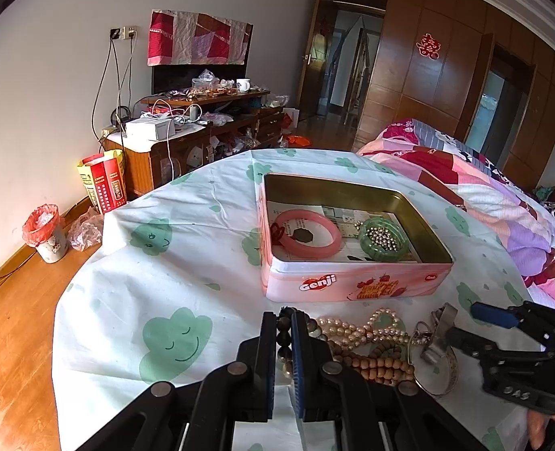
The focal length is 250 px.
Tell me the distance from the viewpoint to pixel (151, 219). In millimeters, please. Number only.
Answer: 246
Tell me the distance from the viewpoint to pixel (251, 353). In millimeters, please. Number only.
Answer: 81
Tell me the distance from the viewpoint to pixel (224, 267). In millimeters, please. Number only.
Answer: 219
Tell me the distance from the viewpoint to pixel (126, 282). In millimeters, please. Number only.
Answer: 172
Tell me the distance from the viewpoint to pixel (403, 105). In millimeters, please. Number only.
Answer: 2478
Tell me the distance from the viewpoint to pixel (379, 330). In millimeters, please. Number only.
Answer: 182
